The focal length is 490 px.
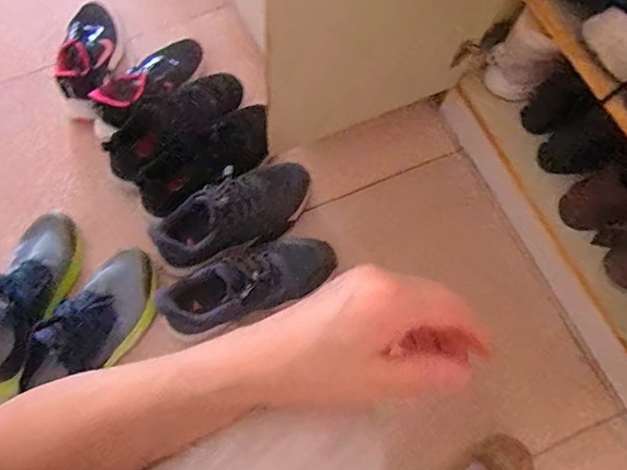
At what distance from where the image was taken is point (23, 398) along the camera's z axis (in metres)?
0.305

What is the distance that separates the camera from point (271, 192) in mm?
818

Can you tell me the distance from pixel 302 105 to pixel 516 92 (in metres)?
0.373

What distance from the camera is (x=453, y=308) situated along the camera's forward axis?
0.282 metres

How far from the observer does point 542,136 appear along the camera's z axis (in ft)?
2.798

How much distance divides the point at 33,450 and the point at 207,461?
110 millimetres

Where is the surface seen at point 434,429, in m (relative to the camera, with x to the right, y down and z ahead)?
(0.186, 0.302, 0.780)

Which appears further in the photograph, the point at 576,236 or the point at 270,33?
the point at 576,236

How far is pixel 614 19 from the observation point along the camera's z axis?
2.052 feet

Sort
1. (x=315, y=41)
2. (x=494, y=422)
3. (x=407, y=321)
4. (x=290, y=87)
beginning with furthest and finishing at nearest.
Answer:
(x=494, y=422)
(x=290, y=87)
(x=315, y=41)
(x=407, y=321)

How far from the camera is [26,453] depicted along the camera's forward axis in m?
0.285

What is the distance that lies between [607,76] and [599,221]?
0.809 feet

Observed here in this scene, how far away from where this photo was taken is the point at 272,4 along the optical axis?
1.724 feet

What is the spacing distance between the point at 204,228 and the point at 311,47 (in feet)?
1.062

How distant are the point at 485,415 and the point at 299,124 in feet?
1.823

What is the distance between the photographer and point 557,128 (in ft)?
2.716

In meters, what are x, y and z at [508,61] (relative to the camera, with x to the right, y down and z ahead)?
(0.311, -0.280, 0.814)

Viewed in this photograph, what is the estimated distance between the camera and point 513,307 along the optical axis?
869 mm

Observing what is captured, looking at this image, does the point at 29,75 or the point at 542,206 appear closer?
the point at 542,206

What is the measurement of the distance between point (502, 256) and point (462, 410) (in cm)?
27.6

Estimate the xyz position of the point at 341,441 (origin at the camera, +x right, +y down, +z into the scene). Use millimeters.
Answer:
(15, 117, 279)

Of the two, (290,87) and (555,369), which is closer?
(290,87)

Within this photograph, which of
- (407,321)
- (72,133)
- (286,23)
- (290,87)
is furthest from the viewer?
(72,133)
